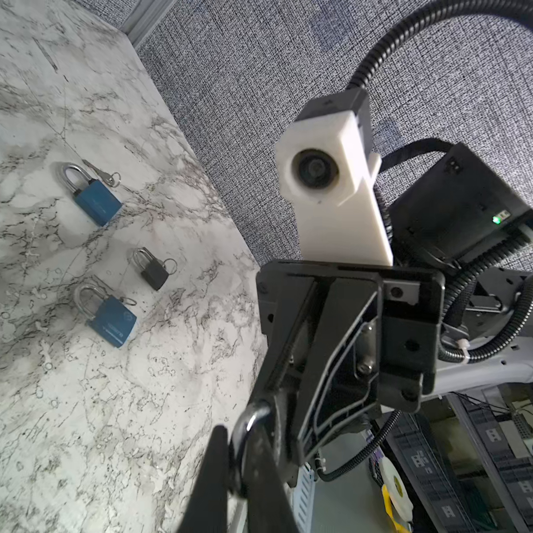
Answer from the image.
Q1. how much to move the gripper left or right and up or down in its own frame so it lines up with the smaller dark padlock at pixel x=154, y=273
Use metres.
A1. left 0.095 metres and down 0.077 metres

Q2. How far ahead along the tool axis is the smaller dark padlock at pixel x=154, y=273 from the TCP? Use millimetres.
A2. 267 millimetres

